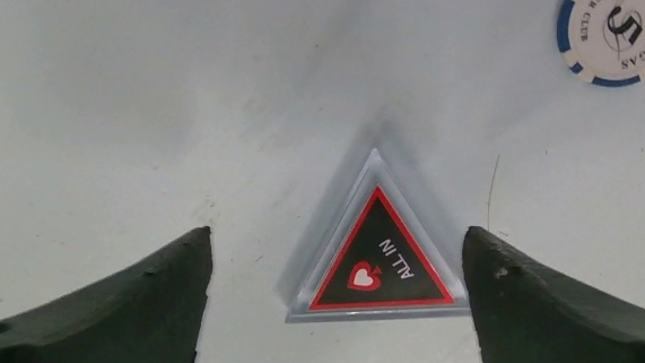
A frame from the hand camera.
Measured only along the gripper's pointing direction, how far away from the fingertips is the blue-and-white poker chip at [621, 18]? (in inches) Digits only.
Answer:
2.3
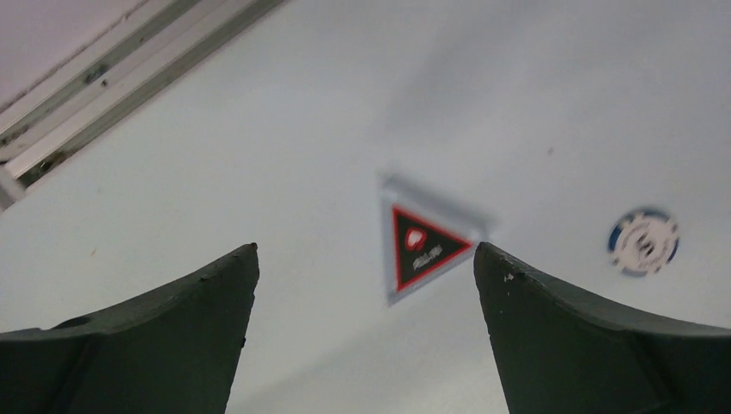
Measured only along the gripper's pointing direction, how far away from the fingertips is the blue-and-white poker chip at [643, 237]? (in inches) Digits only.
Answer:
1.8
